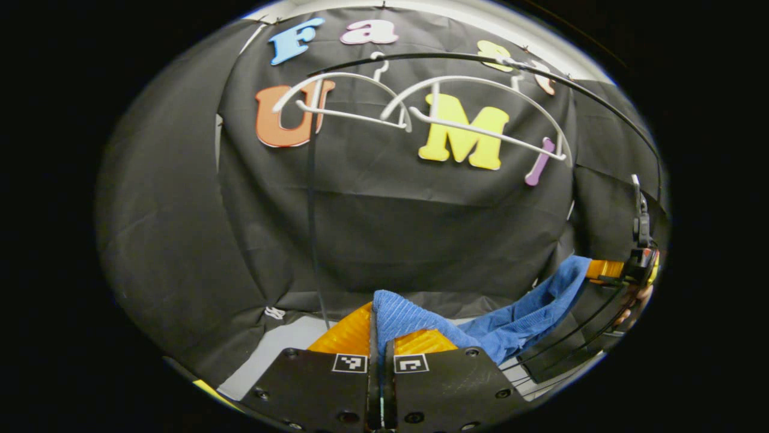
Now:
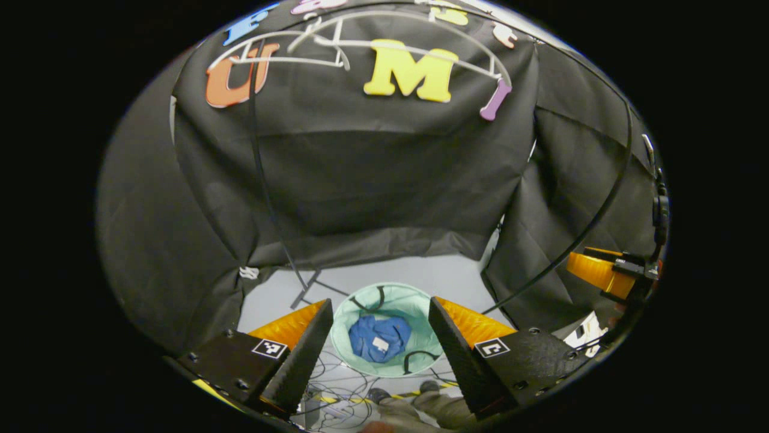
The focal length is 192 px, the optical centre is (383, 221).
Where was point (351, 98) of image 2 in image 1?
[406, 161]
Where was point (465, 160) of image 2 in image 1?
[507, 229]
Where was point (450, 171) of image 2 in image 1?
[493, 239]
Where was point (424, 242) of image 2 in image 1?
[455, 305]
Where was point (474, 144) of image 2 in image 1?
[517, 212]
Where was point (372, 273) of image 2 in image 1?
hidden
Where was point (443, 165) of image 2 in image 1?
[487, 233]
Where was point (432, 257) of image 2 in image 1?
[461, 318]
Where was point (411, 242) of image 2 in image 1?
[442, 306]
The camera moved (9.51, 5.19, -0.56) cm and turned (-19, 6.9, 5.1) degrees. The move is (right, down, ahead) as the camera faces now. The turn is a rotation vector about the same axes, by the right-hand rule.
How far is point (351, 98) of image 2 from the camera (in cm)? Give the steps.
In image 1: (406, 161)
Lens distortion: too large to triangulate
Depth by eye: about 50.8 cm
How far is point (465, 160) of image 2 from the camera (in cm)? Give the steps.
In image 1: (507, 229)
Lens distortion: too large to triangulate
Depth by eye: about 79.3 cm
